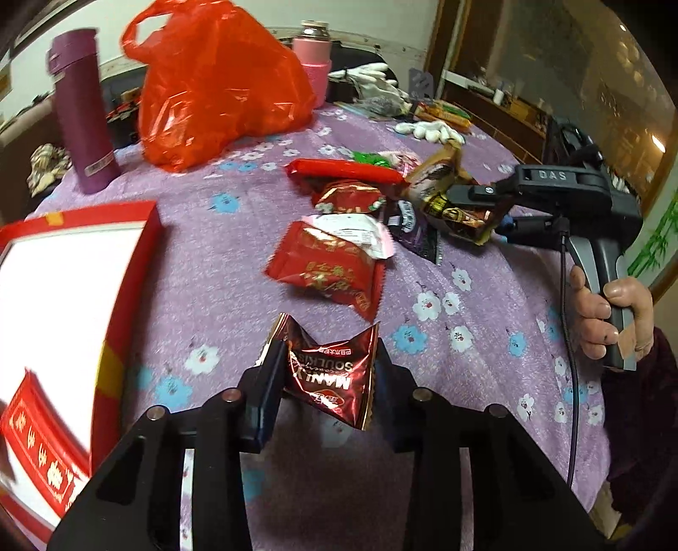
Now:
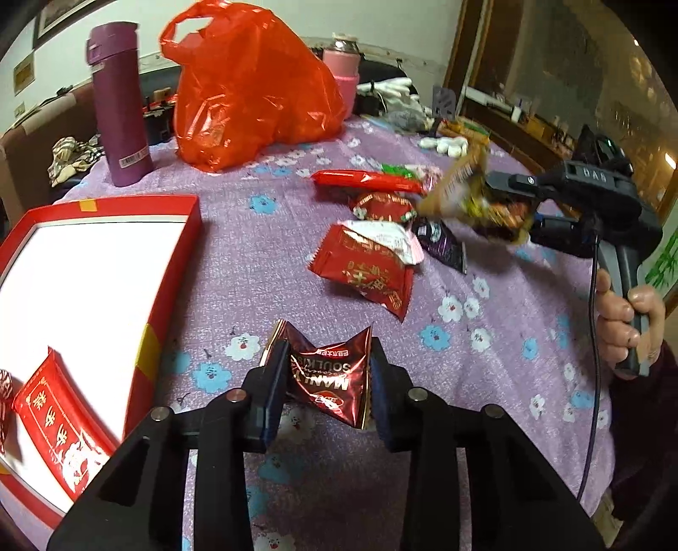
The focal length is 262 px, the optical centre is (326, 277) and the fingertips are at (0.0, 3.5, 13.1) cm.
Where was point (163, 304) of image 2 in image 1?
[121, 318]
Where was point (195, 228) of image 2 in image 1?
[154, 234]
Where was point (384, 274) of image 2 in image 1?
[348, 273]
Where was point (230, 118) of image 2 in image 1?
[192, 115]
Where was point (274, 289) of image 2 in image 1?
[233, 295]
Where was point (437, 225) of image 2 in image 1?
[411, 214]
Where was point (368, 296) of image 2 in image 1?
[334, 297]
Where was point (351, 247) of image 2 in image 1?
[312, 245]
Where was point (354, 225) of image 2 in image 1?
[318, 220]
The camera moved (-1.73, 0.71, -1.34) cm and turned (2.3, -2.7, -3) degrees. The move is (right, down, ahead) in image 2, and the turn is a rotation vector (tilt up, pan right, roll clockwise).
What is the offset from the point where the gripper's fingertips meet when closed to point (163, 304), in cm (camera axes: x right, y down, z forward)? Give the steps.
Match in image 1: (121, 318)
Lens distortion: too large to triangulate
Depth: about 13.5 cm
Right of the camera: about -9.8 cm
Down from the camera: about 1.6 cm
Offset = (right, down, depth) - fingertips = (-9.8, 1.6, 13.5) - (0.0, 3.5, 13.1) = (-9.8, -1.9, 0.4) cm
Is that point where the fingertips would close? no
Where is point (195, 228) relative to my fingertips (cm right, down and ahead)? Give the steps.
Match in image 1: (154, 234)
Lens distortion: too large to triangulate
Depth: about 19.5 cm
Right of the camera: about -10.8 cm
Down from the camera: about -4.1 cm
Offset = (right, down, depth) - fingertips = (-10.8, -4.1, 19.5) - (0.0, 3.5, 13.1) = (-10.8, -7.6, 6.4) cm
Is that point where the fingertips would close? no
